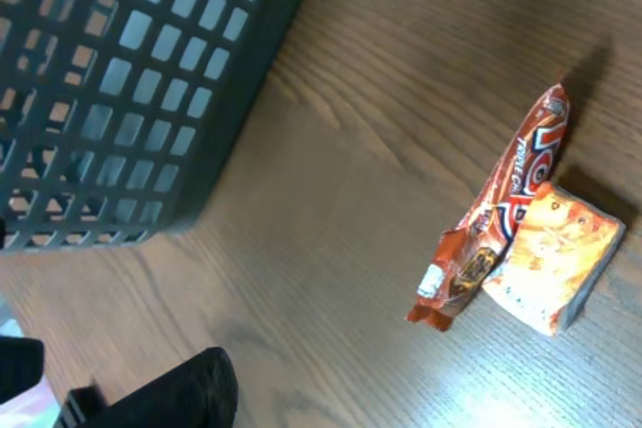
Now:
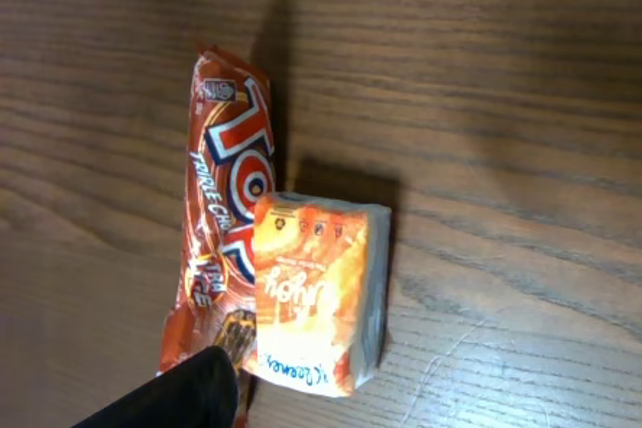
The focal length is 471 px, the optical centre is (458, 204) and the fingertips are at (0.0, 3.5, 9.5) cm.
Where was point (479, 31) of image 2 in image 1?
out of view
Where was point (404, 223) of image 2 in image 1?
[630, 239]
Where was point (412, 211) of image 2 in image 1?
[640, 234]
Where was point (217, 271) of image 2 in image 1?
[488, 216]
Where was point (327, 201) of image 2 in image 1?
[587, 203]
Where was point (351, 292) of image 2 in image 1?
[585, 270]
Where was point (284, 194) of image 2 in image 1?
[555, 185]
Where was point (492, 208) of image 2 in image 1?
out of view
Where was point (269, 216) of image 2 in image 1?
[549, 198]
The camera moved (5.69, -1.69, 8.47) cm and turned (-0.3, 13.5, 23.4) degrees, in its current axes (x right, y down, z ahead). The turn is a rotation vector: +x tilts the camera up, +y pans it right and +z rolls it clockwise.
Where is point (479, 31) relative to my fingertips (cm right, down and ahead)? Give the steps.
Same point in image 1: out of view, so can't triangulate
Depth by eye ≈ 18.8 cm
Right of the camera = (x - centre x) × depth / focal length = (479 - 458) × 18.8 / 471 = 0.8 cm
Down from the camera = (y - centre y) × depth / focal length = (31 - 204) × 18.8 / 471 = -6.9 cm
From the fingertips = (right, down, depth) - fingertips = (0.8, -6.9, 18.8) - (0.0, 3.5, 9.5) = (0.8, -10.4, 9.3) cm
Between the fingers? no
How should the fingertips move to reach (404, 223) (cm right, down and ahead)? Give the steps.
Same point in image 1: (630, 239)
Lens distortion: small
With the camera's turn undone = (630, 239) rotated by (0.3, -13.5, -23.4) degrees = (514, 189)
Shift in x = 514 - 404 = 110 px
Pixels from centre = 514 - 458 = 56 px
Depth = (focal length × move right - pixels from centre × move ahead) / shift = (471 × 5.69 - 56 × 8.47) / 110 = (2679.99 - 474.32) / 110 = 2205.67 / 110 = 20.1 cm
Right of the camera = (x - centre x) × depth / focal length = (404 - 458) × 20.1 / 471 = -2.3 cm
Down from the camera = (y - centre y) × depth / focal length = (223 - 204) × 20.1 / 471 = 0.8 cm
From the fingertips = (right, down, depth) - fingertips = (-2.3, 0.8, 20.1) - (0.0, 3.5, 9.5) = (-2.3, -2.7, 10.6) cm
Between the fingers? no
